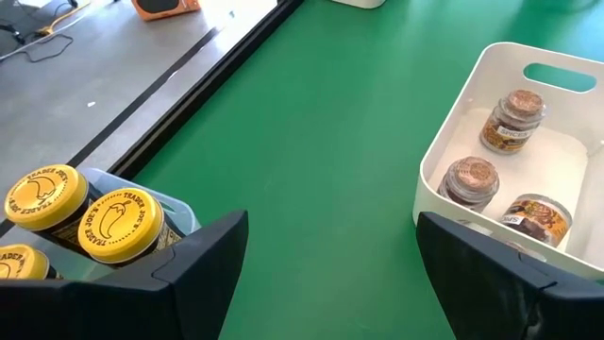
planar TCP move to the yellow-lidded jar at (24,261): Left 19 centimeters; down 6 centimeters.
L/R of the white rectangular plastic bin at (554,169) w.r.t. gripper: Right.
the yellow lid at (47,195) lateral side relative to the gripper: Left.
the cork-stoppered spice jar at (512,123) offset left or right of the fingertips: Right 18 centimeters.
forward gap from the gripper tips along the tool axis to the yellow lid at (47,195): 10 centimeters.
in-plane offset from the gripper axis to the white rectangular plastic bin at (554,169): Right 24 centimeters; down 4 centimeters.
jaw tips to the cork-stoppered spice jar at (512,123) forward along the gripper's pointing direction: 19 centimeters.
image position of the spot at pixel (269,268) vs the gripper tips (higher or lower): Lower.
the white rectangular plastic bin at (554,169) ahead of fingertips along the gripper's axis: 19 centimeters.
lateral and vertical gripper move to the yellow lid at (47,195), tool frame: Left 19 centimeters; down 3 centimeters.
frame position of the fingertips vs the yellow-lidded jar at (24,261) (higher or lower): Higher.
